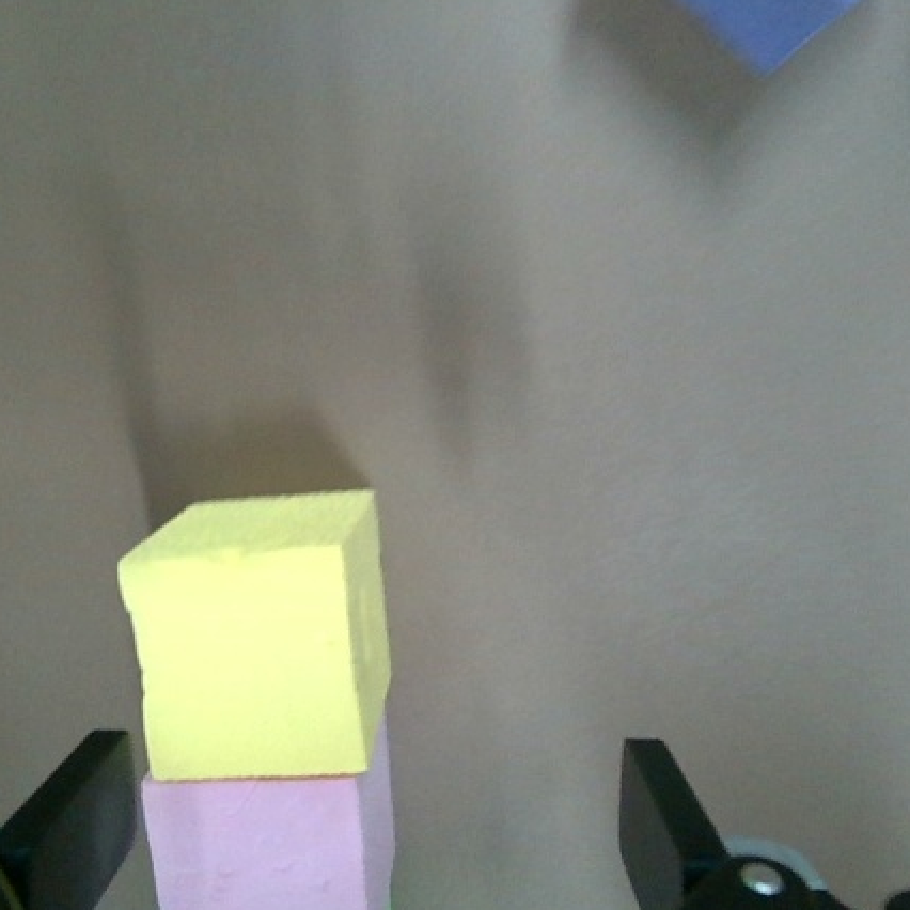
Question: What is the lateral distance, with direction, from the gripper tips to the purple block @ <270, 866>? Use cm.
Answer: Best guess: 3.2 centimeters left.

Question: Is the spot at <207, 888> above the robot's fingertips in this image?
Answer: No.

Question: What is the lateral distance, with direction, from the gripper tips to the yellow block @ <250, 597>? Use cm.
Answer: Best guess: 3.4 centimeters left.

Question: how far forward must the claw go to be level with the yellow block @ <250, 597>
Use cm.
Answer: 4.3 centimeters along the approach axis.

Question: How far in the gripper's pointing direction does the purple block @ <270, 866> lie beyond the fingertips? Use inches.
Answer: That'd be 1.9 inches.

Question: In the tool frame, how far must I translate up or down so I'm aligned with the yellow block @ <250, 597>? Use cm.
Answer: The gripper should go 2.7 centimeters up.

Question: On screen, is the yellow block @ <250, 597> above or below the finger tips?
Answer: In the photo, the yellow block @ <250, 597> is above the finger tips.

